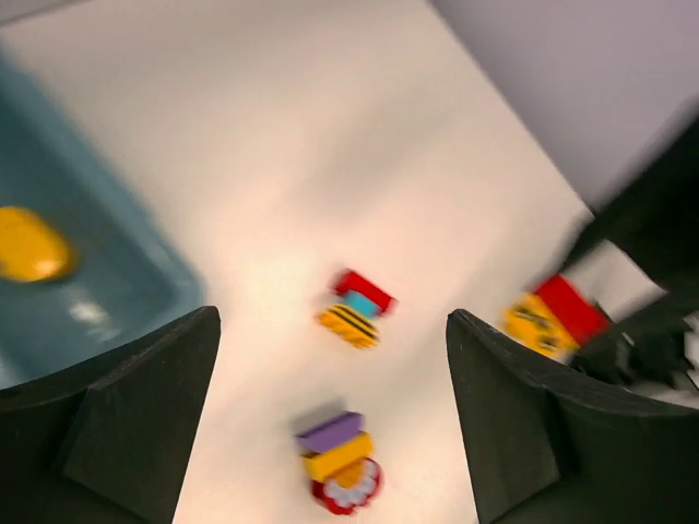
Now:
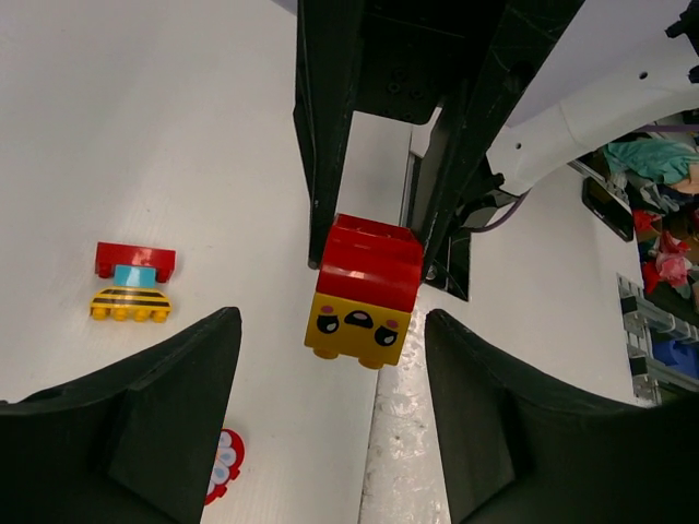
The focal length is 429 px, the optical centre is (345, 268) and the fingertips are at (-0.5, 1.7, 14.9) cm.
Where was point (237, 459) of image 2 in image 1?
[375, 489]
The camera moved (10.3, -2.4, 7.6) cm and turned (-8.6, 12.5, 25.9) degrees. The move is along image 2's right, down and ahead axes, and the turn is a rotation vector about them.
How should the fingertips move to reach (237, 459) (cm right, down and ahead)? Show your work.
Same point in image 1: (375, 489)
Lens distortion: small
Corrected for the turn = (375, 489) rotated by (8.6, -12.5, -25.9) degrees = (359, 400)
Parallax in x = 359 − 237 = 122 px
Pixels from centre = 359 − 345 = 14 px
Depth = (focal length × move right − pixels from centre × move ahead) ÷ parallax = (429 × 10.3 − 14 × 7.6) ÷ 122 = (4418.7 − 106.4) ÷ 122 = 4312.3 ÷ 122 = 35.3 cm
Right of the camera = (x − centre x) × depth ÷ focal length = (237 − 345) × 35.3 ÷ 429 = -8.9 cm
Down from the camera = (y − centre y) × depth ÷ focal length = (459 − 268) × 35.3 ÷ 429 = 15.7 cm
From the fingertips = (right, down, depth) − fingertips = (-8.9, 15.7, 35.3) − (-0.5, 1.7, 14.9) = (-8.4, 14.0, 20.4) cm
Would closing now pinch that exact spot? no
